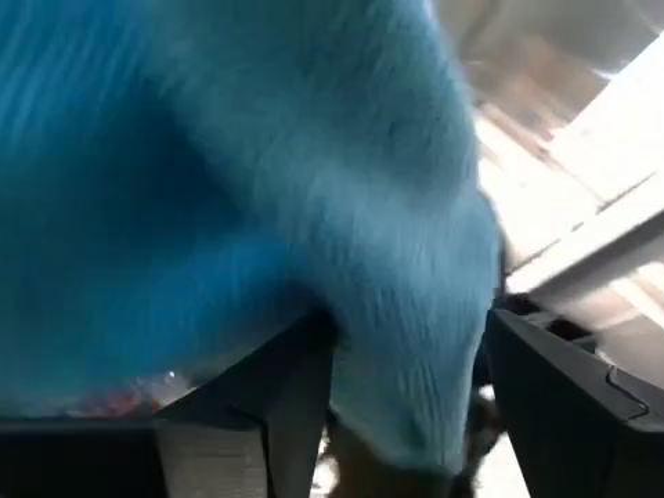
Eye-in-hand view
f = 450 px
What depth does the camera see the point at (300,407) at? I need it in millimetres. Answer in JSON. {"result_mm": 75}
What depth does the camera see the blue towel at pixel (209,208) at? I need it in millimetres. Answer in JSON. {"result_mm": 94}
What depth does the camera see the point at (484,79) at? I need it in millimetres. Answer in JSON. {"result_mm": 1806}
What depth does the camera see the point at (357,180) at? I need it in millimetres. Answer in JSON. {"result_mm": 88}
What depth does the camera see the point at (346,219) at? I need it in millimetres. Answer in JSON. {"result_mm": 86}
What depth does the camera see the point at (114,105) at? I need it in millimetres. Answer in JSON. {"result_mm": 85}
